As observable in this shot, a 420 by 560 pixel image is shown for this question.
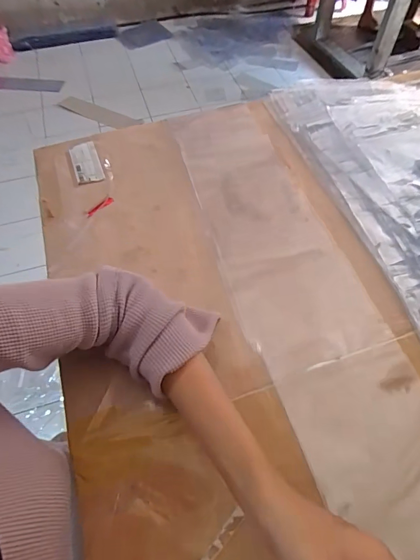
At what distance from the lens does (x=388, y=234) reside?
0.452 meters

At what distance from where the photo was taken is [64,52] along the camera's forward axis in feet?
7.162

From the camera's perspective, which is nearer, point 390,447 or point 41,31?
point 390,447

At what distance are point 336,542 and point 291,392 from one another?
14.7 centimetres

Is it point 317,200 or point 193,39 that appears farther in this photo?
point 193,39

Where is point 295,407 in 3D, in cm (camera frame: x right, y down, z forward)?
(8.2, 12.3, 35.0)

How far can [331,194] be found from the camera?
503mm

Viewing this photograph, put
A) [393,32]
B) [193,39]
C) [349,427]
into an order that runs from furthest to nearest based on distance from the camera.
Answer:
1. [193,39]
2. [393,32]
3. [349,427]

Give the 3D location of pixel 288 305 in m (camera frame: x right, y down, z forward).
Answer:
(0.089, 0.029, 0.410)

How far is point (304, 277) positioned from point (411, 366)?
0.144 meters

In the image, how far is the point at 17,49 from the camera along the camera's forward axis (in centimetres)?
222.9

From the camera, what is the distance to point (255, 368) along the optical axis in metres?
0.368

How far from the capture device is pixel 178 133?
22.16 inches

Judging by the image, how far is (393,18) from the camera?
1913 mm

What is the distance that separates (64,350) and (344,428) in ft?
0.858

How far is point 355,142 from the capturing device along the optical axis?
52.7 cm

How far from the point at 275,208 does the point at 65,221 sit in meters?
0.283

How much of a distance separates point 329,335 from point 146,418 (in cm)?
20.6

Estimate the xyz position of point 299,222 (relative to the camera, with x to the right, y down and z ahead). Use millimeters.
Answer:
(118, -75, 474)

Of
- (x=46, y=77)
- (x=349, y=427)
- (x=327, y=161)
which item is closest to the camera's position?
(x=349, y=427)

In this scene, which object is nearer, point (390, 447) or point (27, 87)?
point (390, 447)

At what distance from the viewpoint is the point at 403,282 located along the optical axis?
0.418 metres

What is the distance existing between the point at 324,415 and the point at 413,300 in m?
0.169
